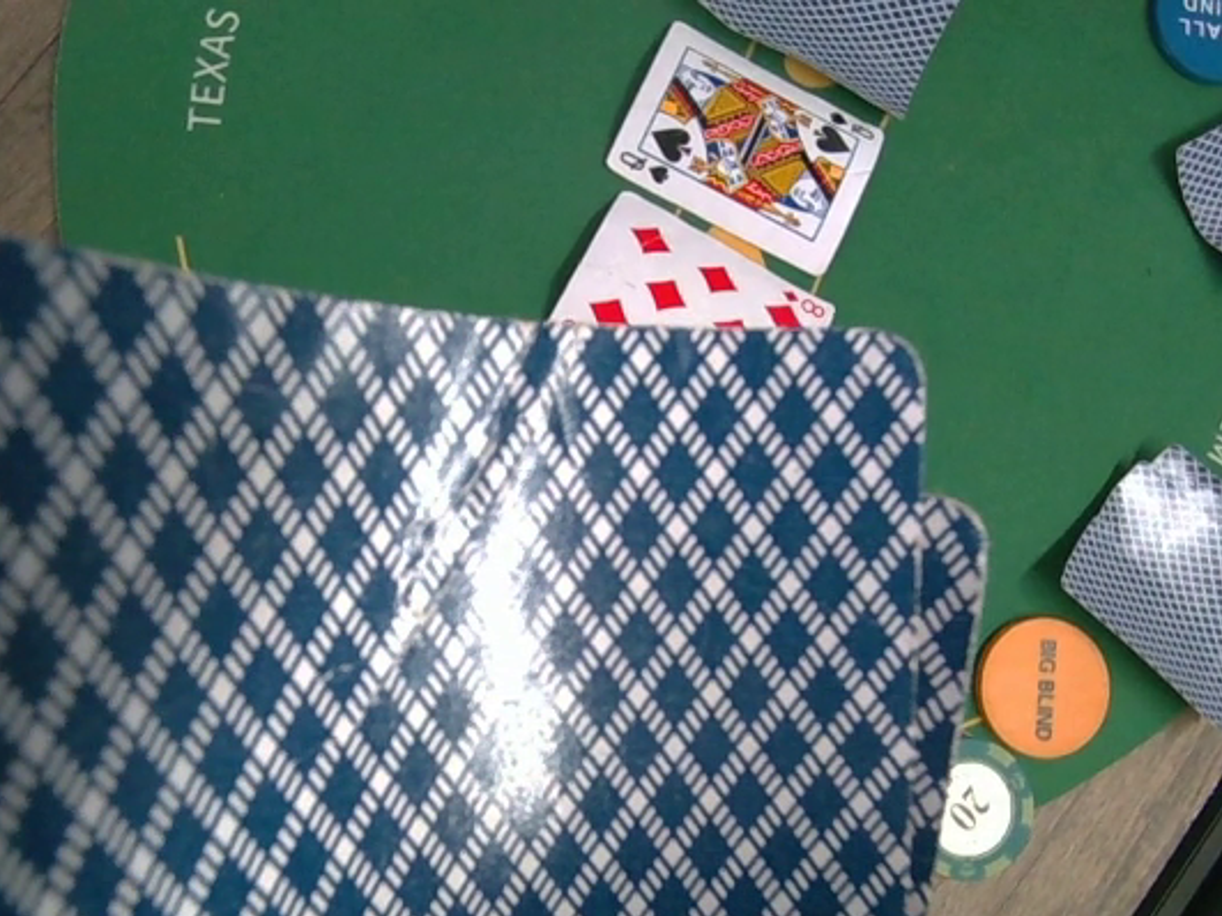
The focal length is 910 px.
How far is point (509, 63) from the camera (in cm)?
30.7
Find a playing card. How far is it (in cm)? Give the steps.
Pixel: (721, 136)
Opposite edges: (639, 94), (854, 203)
Size in the image = sqrt((854 - 639)^2 + (203 - 94)^2) = 241 px
Actual size: about 8.4 cm
Distance = focal length * actual size / size in the image = 910 * 8.4 / 241 = 31.7 cm
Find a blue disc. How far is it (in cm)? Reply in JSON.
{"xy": [1213, 40], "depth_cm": 33.3}
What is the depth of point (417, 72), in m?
0.303
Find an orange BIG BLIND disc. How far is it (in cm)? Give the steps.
Pixel: (1043, 673)
Opposite edges: (1044, 617), (1044, 758)
Size in the image = 758 - 617 = 141 px
Actual size: about 4.8 cm
Distance = focal length * actual size / size in the image = 910 * 4.8 / 141 = 31.0 cm
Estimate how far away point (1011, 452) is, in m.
0.319
